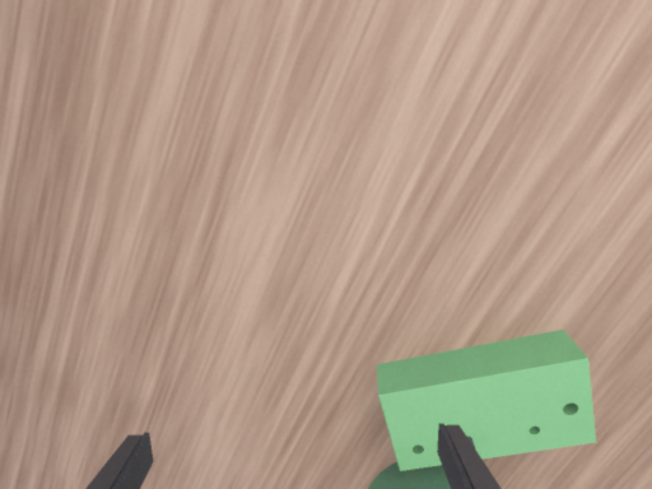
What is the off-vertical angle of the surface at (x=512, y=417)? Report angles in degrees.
90°
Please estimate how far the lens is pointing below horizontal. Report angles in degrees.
70°
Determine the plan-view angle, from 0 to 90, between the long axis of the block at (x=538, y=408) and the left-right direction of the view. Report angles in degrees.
16°
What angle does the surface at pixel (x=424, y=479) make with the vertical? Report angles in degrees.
0°
